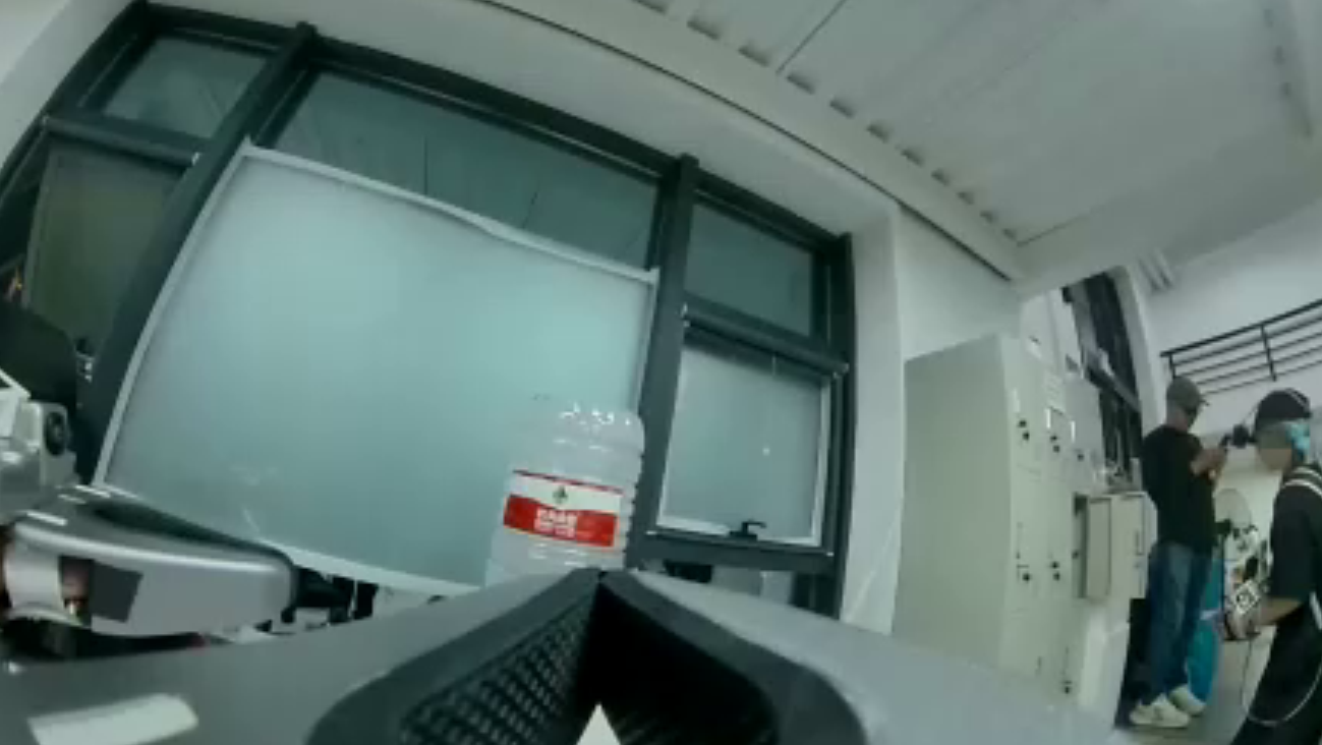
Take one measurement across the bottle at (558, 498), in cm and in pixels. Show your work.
Real size ≈ 21.2 cm
Edges: (507, 489), (630, 512)
Size in pixels = √((630 - 507)² + (512 - 489)²) = 125 px
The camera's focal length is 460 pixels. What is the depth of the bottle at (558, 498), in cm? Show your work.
Distance from the camera = focal length × real size / size in pixels = 460 × 21.2 / 125 = 78.0 cm
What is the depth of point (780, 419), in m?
1.78
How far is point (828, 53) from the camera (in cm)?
151.8
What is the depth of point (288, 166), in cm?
136.1
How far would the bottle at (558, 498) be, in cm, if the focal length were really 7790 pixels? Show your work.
Distance from the camera = focal length × real size / size in pixels = 7790 × 21.2 / 125 = 1321.2 cm
